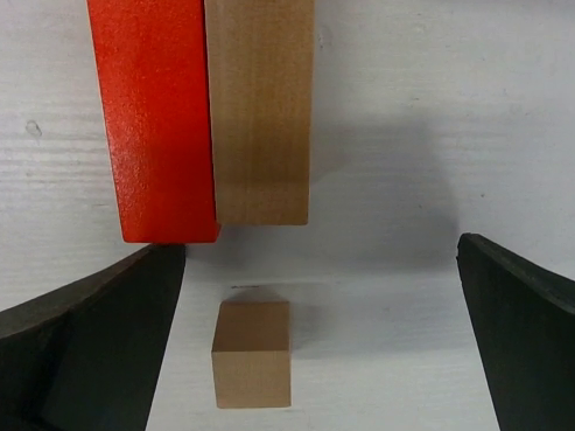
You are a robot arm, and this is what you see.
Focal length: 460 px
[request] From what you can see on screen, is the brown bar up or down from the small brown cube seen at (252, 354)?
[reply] Up.
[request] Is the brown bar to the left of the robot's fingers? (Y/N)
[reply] Y.
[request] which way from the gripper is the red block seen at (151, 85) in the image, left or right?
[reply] Left.
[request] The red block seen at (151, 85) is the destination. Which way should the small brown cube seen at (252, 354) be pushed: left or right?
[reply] Left.
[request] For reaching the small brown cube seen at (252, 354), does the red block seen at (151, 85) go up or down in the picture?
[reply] Down.
